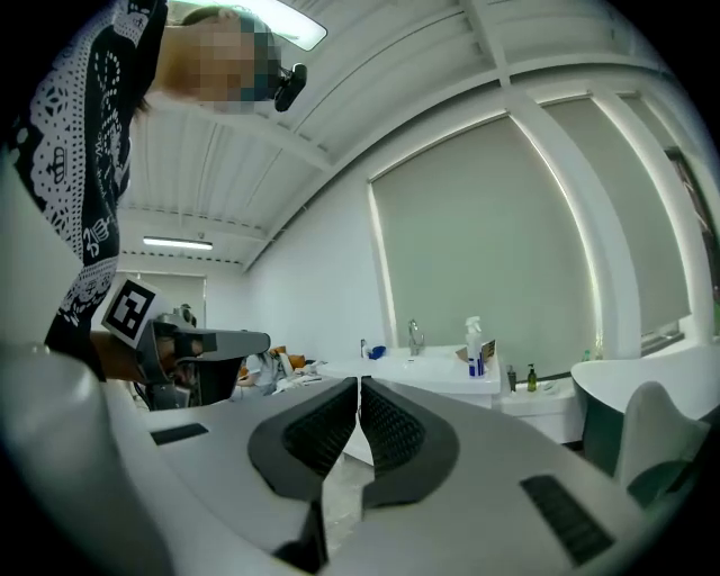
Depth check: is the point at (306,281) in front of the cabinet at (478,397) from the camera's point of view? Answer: No.
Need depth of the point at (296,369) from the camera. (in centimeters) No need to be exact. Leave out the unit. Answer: 158
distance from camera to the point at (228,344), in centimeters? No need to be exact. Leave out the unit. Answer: 16
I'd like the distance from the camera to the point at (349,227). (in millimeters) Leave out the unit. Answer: 1625
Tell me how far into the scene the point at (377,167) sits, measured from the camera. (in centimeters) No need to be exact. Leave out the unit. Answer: 151
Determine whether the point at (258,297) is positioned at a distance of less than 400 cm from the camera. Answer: Yes.
